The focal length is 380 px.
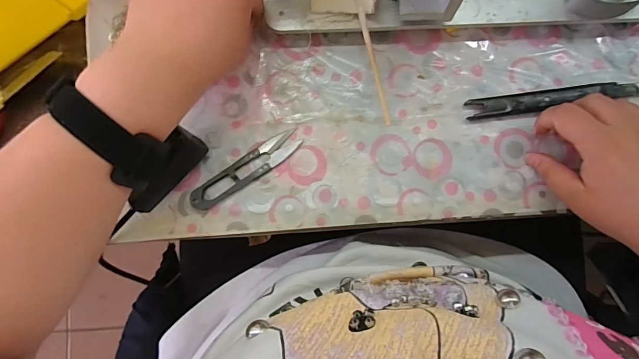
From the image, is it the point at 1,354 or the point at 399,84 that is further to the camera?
the point at 399,84

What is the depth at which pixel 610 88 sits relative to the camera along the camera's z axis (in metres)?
0.305

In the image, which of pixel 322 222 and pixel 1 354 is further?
pixel 322 222

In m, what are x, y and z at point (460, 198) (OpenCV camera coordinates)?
(0.121, 0.016, 0.317)

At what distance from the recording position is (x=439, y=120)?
1.057ft

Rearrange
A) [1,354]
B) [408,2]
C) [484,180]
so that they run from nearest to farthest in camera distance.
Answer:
[1,354], [408,2], [484,180]

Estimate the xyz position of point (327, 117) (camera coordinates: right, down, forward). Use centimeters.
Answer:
(0.8, -5.5, 33.0)

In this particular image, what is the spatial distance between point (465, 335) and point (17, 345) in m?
0.264

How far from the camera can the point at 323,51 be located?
332 millimetres

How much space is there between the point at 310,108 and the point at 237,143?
0.229 feet

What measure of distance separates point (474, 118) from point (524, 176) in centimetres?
6.5

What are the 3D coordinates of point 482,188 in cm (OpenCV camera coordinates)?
(14.1, 0.8, 31.8)

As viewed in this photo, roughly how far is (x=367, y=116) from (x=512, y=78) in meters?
0.132

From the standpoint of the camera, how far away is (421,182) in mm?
317

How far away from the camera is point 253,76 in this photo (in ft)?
1.095

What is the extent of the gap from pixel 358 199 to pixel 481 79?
15.1 cm

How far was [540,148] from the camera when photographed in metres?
0.304

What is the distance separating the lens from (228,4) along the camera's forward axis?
253 mm

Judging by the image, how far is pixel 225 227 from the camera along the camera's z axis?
0.325 m

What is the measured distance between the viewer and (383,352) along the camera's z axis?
0.192m

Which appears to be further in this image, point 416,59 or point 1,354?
point 416,59

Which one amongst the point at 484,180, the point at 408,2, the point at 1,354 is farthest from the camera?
the point at 484,180

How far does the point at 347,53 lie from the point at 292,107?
6.8 cm
